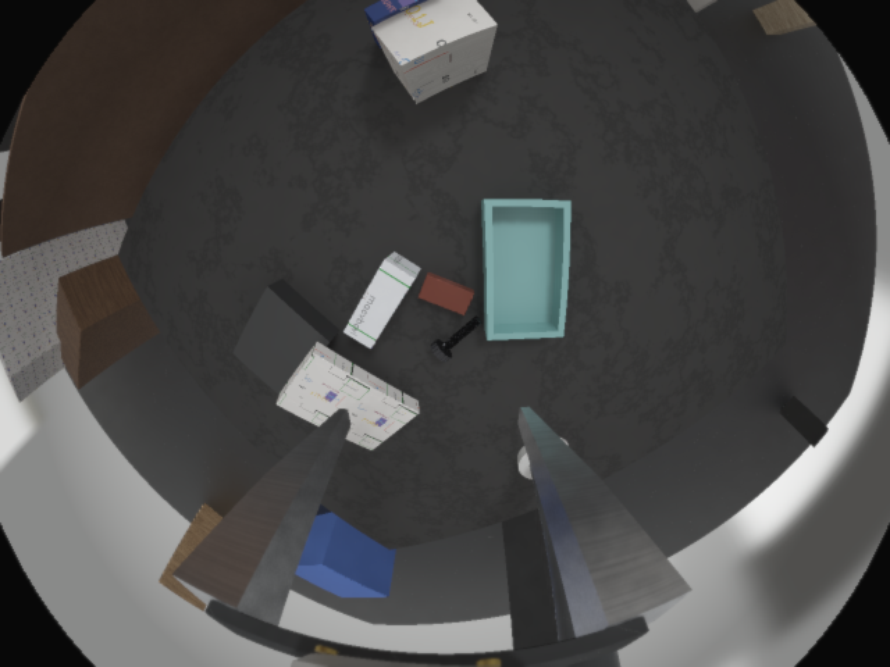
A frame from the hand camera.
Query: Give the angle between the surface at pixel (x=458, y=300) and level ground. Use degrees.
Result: Approx. 0°.
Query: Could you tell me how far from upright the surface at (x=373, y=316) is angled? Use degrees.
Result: Approx. 90°.
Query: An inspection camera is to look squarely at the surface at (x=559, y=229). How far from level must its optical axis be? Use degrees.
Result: Approx. 9°.
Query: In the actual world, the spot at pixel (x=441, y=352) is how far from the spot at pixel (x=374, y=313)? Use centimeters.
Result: Approx. 9.1 centimeters.
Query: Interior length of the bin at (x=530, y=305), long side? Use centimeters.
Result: Approx. 13.6 centimeters.
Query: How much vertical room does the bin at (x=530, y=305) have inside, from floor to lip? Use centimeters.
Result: Approx. 2.8 centimeters.
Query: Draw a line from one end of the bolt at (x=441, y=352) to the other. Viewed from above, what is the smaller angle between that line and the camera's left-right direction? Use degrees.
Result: Approx. 44°.
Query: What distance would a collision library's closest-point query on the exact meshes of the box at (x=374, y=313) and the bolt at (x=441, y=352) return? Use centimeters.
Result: Approx. 5.9 centimeters.
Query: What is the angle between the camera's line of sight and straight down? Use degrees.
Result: Approx. 24°.
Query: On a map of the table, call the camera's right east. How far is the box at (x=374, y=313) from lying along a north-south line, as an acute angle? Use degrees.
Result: Approx. 29°.
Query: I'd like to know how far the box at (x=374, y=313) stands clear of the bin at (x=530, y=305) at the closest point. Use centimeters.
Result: Approx. 7.1 centimeters.
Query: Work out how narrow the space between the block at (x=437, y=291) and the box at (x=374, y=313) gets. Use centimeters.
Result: Approx. 0.9 centimeters.
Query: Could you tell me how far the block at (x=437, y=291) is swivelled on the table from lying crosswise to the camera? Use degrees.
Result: Approx. 22°.
